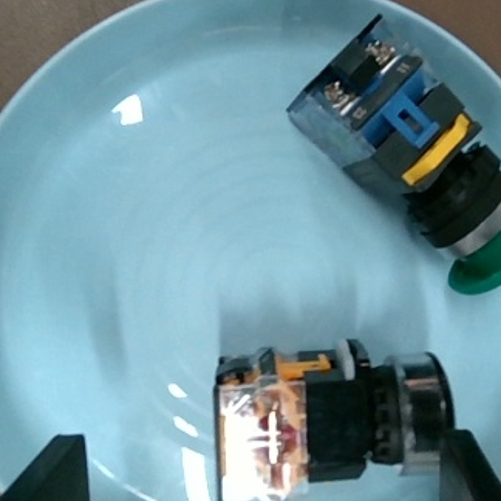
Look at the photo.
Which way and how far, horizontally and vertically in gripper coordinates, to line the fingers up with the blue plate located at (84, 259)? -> Left 5.6 cm, then up 4.9 cm
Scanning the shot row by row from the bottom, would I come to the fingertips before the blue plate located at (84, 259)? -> Yes
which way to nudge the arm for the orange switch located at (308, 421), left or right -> Right
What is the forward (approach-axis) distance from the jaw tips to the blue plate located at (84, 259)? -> 1.9 cm
